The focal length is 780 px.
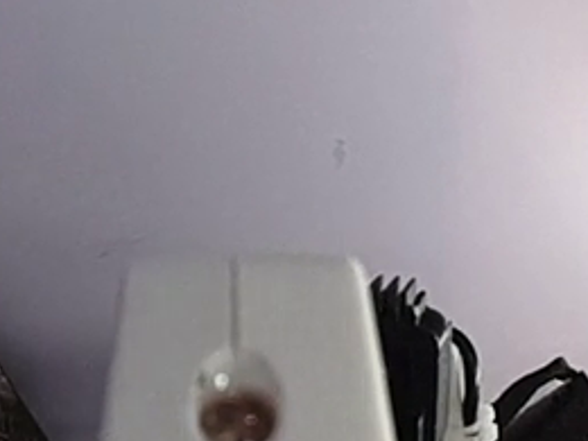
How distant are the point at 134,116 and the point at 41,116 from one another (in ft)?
0.34

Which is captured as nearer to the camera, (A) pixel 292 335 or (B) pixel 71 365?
(A) pixel 292 335

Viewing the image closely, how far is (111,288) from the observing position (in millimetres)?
783

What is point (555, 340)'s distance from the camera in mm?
761

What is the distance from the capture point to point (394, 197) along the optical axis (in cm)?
76.3

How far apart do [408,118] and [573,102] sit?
172mm

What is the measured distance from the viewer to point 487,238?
76.0cm

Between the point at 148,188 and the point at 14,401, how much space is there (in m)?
0.25

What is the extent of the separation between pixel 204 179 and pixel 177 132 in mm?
55

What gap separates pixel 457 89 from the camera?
2.473ft

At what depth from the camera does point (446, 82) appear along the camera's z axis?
0.75 m

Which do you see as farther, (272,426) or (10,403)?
(10,403)

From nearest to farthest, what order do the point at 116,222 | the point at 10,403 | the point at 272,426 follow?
the point at 272,426 → the point at 10,403 → the point at 116,222

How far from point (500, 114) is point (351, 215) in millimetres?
181

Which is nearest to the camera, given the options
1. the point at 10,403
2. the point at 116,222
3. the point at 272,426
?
the point at 272,426

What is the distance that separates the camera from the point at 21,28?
0.78 m

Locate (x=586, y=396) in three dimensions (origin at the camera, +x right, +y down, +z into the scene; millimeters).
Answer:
(114, 69, 283)

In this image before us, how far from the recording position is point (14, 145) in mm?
782

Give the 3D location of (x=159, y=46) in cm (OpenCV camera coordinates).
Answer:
(-13.6, -17.7, 76.9)

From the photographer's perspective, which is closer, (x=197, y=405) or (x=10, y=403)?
(x=197, y=405)

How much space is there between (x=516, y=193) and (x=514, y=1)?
194 mm

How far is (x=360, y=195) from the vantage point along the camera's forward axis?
0.77 metres

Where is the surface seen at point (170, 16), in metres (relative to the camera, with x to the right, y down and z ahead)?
(-0.125, -0.208, 0.767)
